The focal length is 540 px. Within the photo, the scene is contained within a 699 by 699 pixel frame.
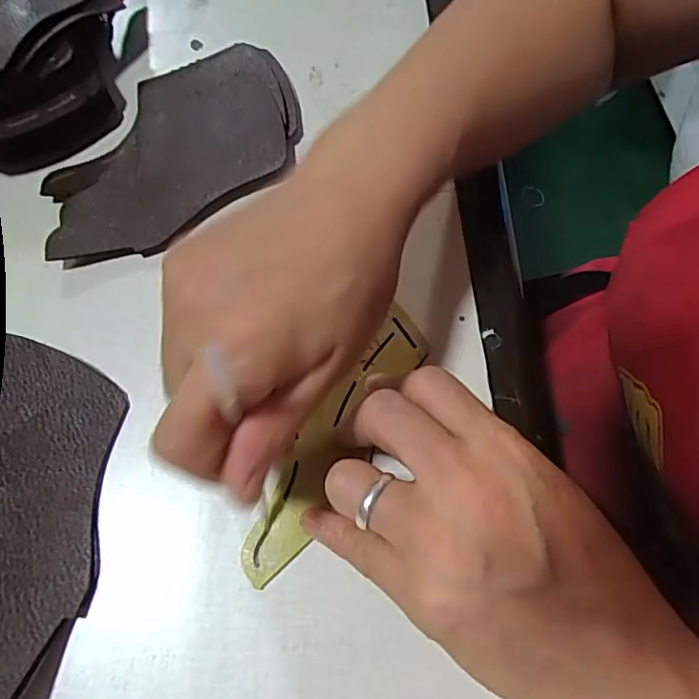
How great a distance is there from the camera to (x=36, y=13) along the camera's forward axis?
0.292 meters

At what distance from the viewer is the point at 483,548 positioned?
17.4cm

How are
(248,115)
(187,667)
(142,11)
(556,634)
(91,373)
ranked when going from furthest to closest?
(142,11) > (248,115) > (91,373) > (187,667) > (556,634)

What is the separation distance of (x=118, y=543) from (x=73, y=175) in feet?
0.661

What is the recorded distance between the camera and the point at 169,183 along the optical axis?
29.3 cm

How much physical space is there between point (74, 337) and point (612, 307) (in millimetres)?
256

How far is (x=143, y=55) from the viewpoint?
0.339m

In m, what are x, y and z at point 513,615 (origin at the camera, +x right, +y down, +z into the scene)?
(0.052, 0.084, 0.169)

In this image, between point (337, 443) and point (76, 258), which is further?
point (76, 258)

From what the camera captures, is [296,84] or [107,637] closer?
[107,637]

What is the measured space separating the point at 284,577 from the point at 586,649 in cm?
11.7

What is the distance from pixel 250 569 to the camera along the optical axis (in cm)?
22.6

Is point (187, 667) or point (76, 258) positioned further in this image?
point (76, 258)

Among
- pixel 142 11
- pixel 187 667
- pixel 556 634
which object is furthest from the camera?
pixel 142 11

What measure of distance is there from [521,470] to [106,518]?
0.578 feet

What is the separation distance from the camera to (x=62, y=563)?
0.730 feet

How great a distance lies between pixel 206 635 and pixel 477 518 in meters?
0.124

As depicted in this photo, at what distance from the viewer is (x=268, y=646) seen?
216 mm

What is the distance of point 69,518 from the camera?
9.06 inches

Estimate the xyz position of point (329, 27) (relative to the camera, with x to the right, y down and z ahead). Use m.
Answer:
(-0.013, -0.210, 0.349)

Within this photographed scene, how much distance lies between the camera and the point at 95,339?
26.8cm

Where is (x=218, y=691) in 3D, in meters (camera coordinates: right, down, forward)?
(-0.051, 0.134, 0.210)

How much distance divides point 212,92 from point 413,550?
10.90 inches
